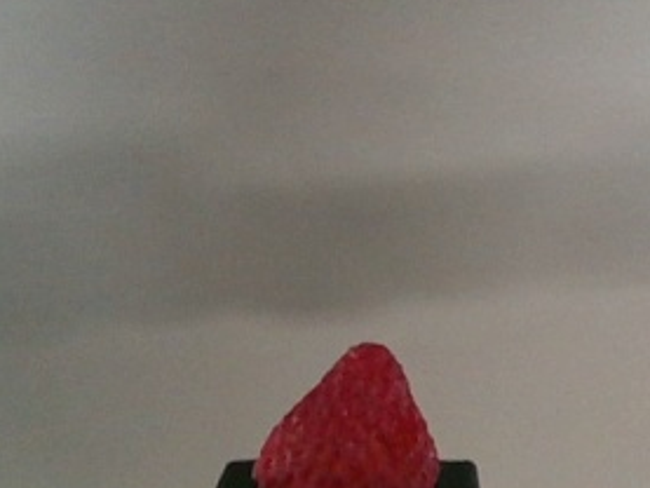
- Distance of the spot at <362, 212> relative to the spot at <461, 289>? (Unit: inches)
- About 1.3 inches.
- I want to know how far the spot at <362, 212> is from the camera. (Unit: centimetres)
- About 22.6 centimetres.
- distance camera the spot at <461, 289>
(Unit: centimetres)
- About 23.5 centimetres.
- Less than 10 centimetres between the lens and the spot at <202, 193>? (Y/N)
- N.
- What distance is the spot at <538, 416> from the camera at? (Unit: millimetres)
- About 255 millimetres.
